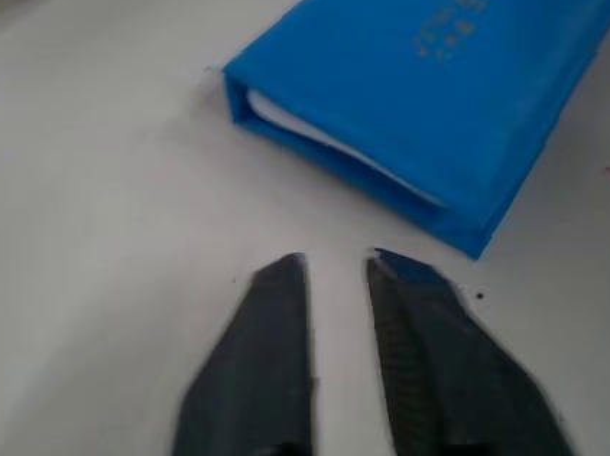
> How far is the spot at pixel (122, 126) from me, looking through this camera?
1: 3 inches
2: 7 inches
2
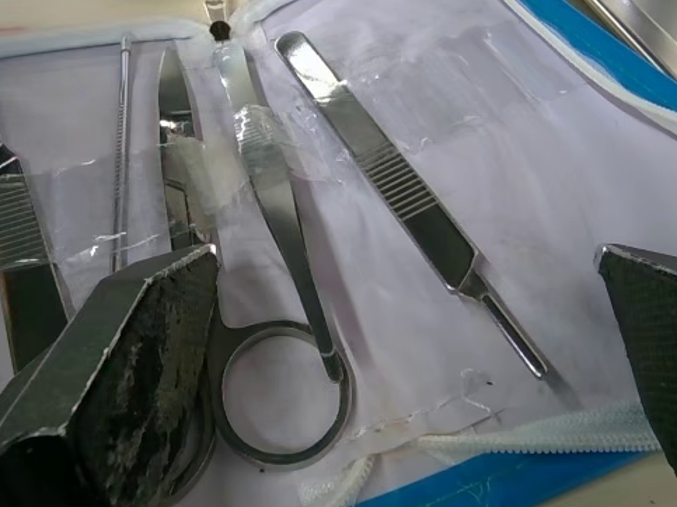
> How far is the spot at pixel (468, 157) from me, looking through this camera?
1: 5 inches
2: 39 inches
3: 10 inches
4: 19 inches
1
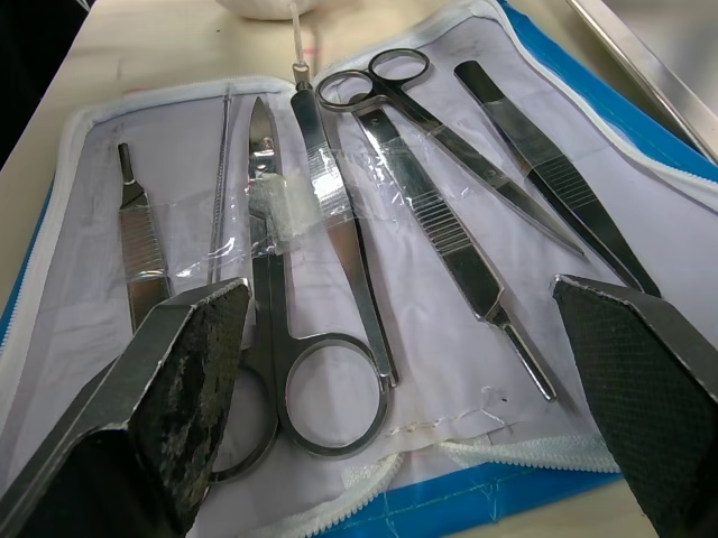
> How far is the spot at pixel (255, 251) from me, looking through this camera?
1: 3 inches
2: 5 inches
2
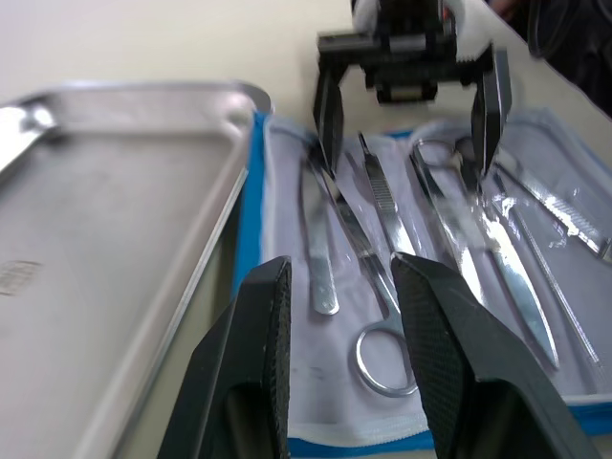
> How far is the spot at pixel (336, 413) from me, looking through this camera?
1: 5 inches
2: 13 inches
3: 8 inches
1
